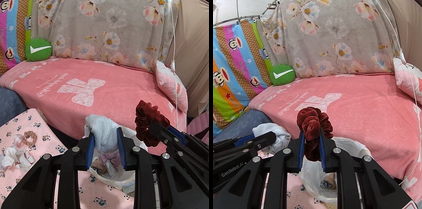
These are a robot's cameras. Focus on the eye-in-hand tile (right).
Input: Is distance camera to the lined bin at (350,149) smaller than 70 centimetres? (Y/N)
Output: Y
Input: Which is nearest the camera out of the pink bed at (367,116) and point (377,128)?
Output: Point (377,128) is the nearer one.
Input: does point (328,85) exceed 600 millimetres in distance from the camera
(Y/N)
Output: Y
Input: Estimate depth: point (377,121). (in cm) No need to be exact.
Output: Looks like 35 centimetres.
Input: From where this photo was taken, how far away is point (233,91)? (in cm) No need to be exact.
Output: It's 78 centimetres away.
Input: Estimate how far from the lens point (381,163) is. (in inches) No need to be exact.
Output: Its depth is about 11 inches.
